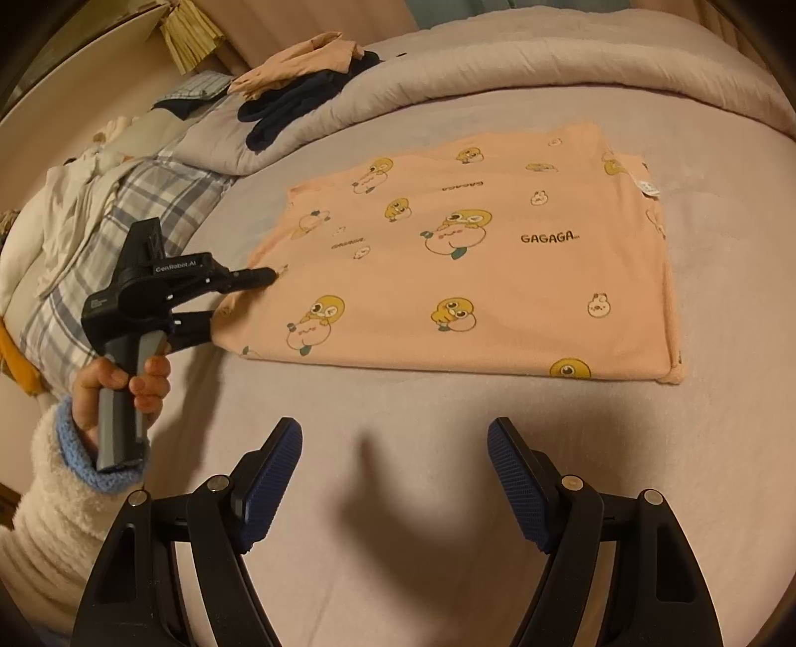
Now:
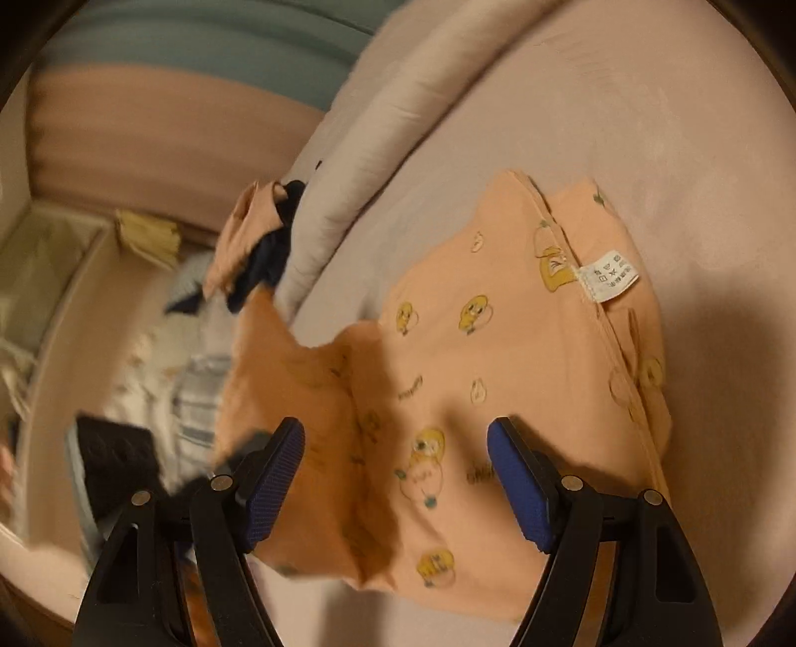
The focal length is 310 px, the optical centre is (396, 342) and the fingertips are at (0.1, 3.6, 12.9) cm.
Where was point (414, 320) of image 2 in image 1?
[478, 158]
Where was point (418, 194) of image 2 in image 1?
[501, 112]
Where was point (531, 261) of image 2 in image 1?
[597, 161]
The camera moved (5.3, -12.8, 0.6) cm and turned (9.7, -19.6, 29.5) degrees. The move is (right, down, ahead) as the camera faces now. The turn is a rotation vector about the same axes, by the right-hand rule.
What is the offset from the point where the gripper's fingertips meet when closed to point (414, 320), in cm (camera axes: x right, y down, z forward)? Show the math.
Same point in image 1: (478, 158)
Lens distortion: too large to triangulate
Depth ≈ 20.3 cm
Right of the camera = (x - centre x) * depth / focal length = (414 - 396) * 20.3 / 310 = 1.2 cm
Down from the camera = (y - centre y) * depth / focal length = (320 - 342) * 20.3 / 310 = -1.4 cm
From the fingertips = (right, down, depth) - fingertips = (1.2, -1.4, 20.3) - (0.1, 3.6, 12.9) = (1.1, -5.0, 7.4) cm
Would closing now pinch that exact spot? no
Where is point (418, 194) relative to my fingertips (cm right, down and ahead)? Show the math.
Same point in image 1: (501, 112)
Lens distortion: too large to triangulate
Depth ≈ 27.7 cm
Right of the camera ≈ 2.1 cm
Down from the camera ≈ -14.4 cm
From the fingertips = (right, down, depth) - fingertips = (2.1, -14.4, 27.7) - (0.1, 3.6, 12.9) = (2.0, -18.0, 14.8) cm
Would closing now pinch that exact spot? no
